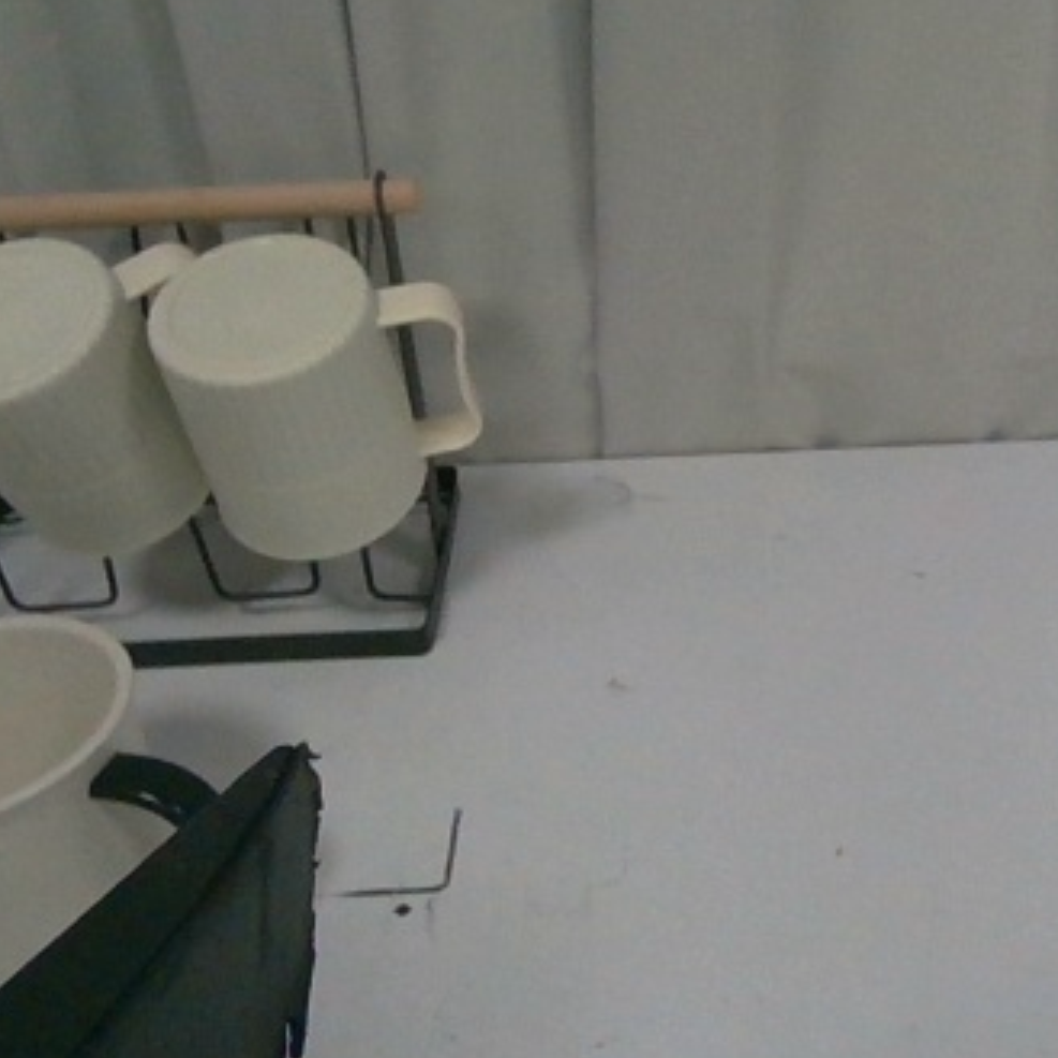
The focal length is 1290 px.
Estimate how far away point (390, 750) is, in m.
0.476
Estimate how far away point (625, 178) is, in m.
0.549
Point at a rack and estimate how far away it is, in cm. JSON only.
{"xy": [355, 210], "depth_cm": 48.1}
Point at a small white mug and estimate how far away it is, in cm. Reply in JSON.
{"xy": [20, 345], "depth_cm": 42.0}
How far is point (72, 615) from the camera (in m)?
0.540
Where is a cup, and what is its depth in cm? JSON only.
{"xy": [284, 384], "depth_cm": 41.7}
